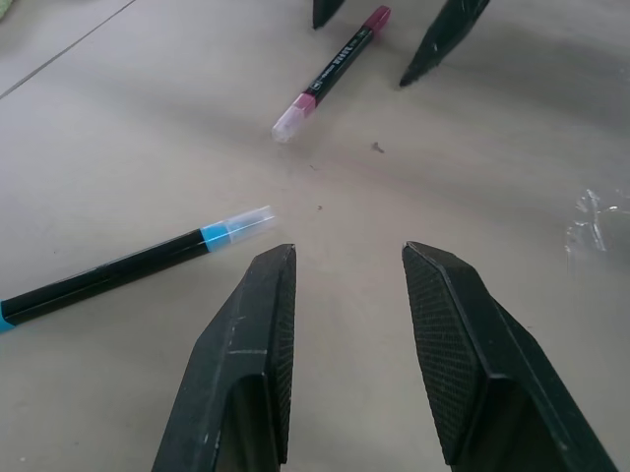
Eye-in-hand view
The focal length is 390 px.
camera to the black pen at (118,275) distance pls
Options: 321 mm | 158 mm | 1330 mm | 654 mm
158 mm
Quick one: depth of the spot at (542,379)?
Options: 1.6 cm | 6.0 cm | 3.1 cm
6.0 cm
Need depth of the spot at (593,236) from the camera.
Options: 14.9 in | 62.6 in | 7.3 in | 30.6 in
7.3 in
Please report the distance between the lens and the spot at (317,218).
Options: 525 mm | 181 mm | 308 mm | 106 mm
181 mm
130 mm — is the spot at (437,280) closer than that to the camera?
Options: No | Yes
Yes
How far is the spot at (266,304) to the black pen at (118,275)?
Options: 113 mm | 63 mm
113 mm
